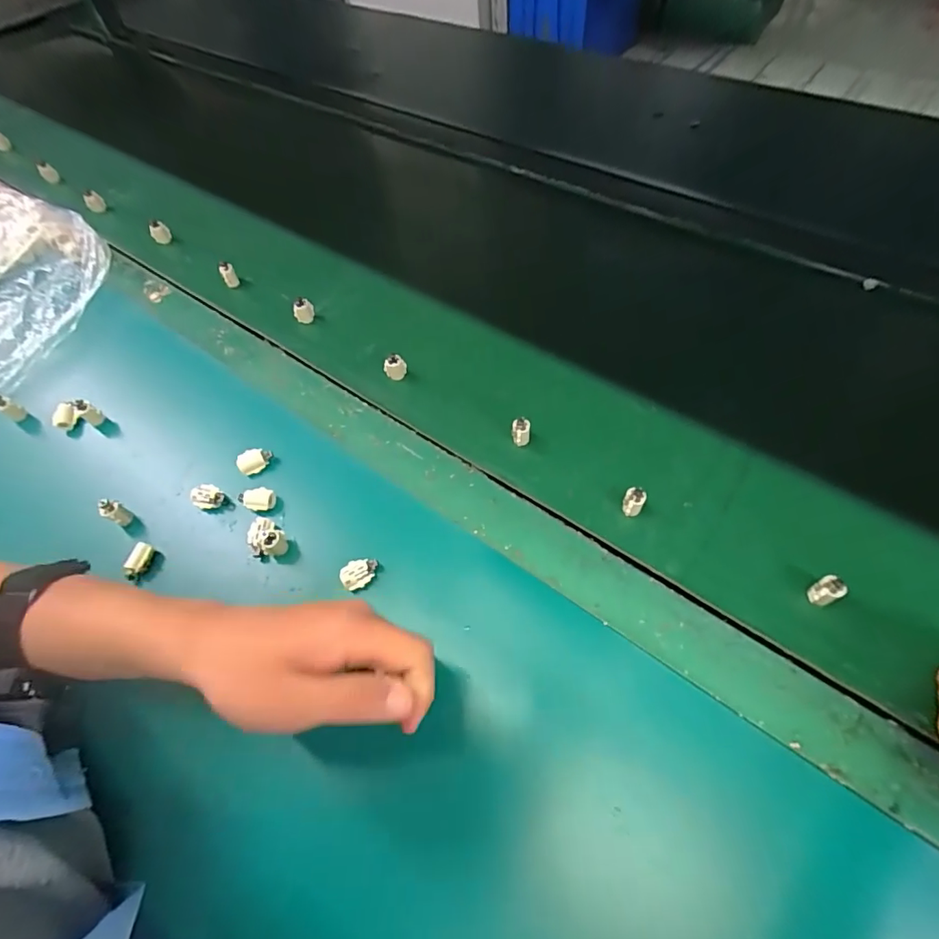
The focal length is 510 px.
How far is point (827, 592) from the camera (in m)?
0.34
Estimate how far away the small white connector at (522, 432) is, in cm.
43.1
